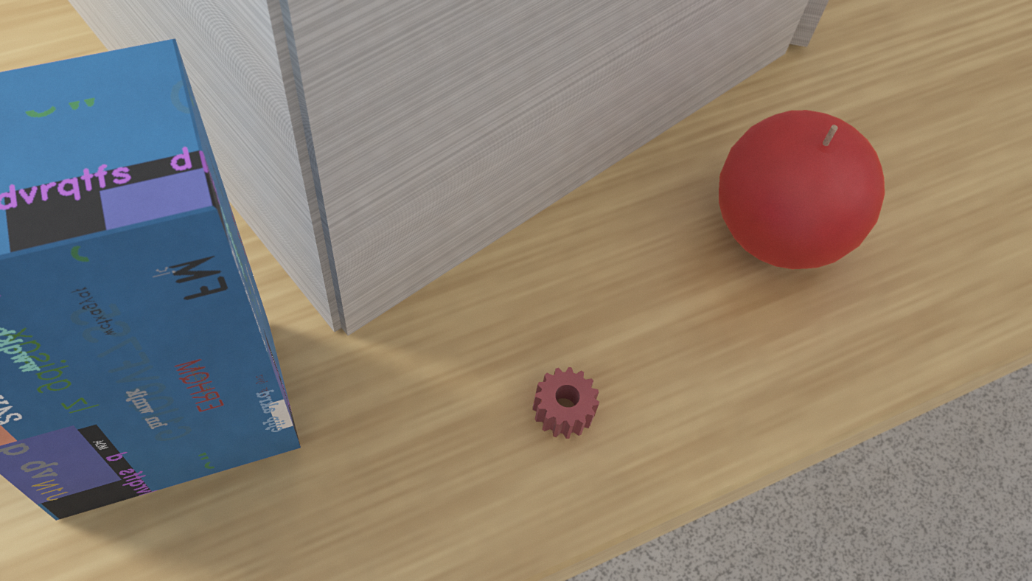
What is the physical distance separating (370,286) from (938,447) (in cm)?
93.7

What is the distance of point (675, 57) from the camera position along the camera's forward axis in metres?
0.410

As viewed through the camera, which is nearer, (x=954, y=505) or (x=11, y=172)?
(x=11, y=172)

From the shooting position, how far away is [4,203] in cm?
22.4

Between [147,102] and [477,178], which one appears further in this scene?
[477,178]

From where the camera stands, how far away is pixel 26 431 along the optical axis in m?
0.286

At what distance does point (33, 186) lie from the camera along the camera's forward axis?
22.7cm

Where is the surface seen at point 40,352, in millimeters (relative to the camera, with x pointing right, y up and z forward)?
(-128, -17, 253)

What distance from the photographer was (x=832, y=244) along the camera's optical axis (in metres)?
0.387

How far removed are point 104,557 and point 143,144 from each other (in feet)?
0.592

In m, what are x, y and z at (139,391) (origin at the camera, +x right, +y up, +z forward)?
(-0.116, -0.031, 0.289)

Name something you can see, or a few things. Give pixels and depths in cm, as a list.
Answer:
- box (124,290): 24.3 cm

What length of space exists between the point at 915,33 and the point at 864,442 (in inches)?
27.57

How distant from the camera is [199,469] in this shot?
0.352 meters

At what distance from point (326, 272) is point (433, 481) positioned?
9.1 cm

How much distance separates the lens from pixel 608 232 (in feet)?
1.411

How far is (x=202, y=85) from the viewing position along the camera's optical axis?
0.345 meters

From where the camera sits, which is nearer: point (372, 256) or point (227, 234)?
point (227, 234)
